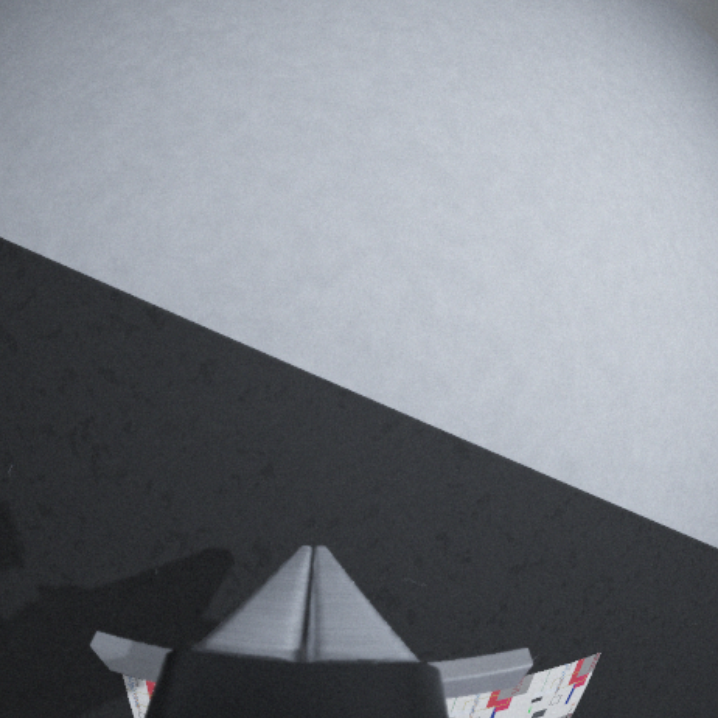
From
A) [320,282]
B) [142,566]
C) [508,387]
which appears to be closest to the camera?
[142,566]

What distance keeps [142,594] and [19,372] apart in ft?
0.396

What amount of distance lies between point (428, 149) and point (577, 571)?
1024 mm

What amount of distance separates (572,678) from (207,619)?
0.775ft

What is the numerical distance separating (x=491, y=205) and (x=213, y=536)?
3.385ft

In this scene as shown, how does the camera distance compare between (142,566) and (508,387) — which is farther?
(508,387)

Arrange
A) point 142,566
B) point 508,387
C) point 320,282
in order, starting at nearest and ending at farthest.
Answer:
point 142,566 → point 320,282 → point 508,387

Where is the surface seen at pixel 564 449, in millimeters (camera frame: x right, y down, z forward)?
(566, 240, 939)

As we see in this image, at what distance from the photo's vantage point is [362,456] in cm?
15.6

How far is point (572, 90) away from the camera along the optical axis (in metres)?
1.061

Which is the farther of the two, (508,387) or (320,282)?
(508,387)

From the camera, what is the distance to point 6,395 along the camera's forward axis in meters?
0.131

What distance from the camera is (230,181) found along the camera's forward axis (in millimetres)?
846

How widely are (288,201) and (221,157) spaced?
22.0cm

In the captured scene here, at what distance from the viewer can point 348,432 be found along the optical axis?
0.512 ft

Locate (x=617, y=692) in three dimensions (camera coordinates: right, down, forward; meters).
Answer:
(0.212, 0.257, 0.175)

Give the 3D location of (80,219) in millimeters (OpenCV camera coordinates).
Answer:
(-714, -375, 778)

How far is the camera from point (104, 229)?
2.588ft

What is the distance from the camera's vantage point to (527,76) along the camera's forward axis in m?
1.027

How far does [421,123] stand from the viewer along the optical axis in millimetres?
938

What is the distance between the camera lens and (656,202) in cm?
108.3

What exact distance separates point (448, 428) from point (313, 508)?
2.553 ft
